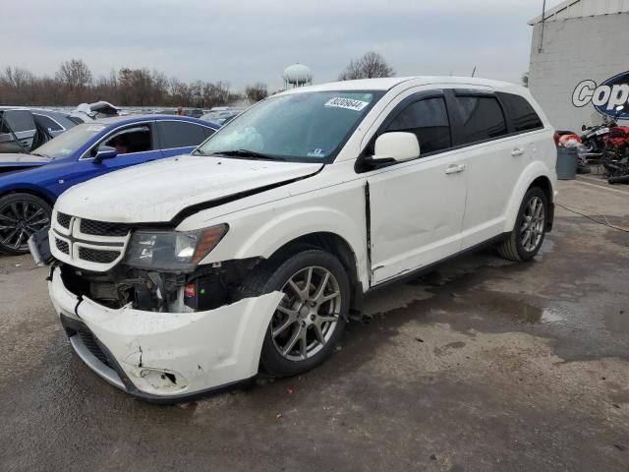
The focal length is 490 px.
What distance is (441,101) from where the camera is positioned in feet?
13.1

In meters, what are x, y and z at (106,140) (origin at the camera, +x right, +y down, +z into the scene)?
(-2.69, -1.24, 6.34)

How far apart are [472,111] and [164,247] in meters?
3.04

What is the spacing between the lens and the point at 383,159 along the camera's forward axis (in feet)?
10.6

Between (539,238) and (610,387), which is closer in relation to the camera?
(610,387)

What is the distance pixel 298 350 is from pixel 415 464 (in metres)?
1.03

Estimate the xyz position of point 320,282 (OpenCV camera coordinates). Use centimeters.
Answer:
(4, 29, 309)

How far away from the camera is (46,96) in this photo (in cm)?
5150

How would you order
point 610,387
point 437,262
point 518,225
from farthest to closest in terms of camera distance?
1. point 518,225
2. point 437,262
3. point 610,387

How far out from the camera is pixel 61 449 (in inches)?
98.6

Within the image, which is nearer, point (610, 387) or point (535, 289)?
point (610, 387)

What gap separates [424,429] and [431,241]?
1.67m

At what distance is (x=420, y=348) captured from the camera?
3.45m

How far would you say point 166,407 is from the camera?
2.83m

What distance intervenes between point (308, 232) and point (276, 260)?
0.25 metres

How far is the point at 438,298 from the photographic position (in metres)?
4.35

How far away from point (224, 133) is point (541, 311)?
10.1 feet

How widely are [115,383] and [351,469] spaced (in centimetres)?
132

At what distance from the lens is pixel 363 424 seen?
263cm

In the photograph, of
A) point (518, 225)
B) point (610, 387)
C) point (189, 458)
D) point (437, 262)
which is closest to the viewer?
point (189, 458)

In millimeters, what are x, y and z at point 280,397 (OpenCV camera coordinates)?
(-200, 952, 2889)

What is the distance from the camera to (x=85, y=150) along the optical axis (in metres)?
6.20

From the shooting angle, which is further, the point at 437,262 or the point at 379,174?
the point at 437,262
